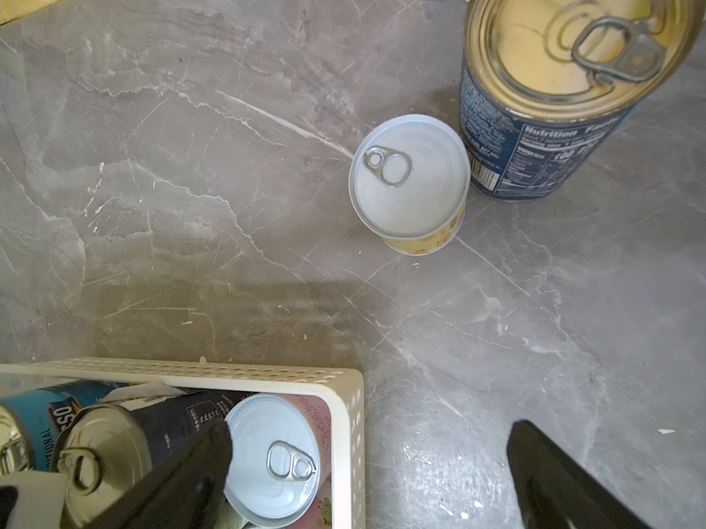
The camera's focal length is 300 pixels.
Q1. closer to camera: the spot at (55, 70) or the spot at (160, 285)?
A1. The spot at (160, 285)

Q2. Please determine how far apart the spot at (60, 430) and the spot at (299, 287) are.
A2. About 17.8 cm

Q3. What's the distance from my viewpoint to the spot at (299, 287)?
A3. About 26.8 cm

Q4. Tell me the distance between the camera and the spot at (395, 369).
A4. About 23.7 cm

